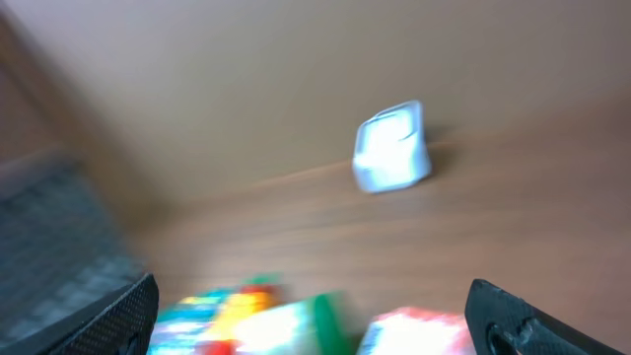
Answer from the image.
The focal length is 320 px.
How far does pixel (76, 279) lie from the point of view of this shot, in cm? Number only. 52.8
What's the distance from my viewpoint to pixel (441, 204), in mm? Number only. 425
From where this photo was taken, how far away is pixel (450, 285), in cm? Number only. 31.1
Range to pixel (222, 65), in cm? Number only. 68.1
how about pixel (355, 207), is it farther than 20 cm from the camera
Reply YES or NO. YES
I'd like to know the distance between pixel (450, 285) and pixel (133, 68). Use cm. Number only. 82.9
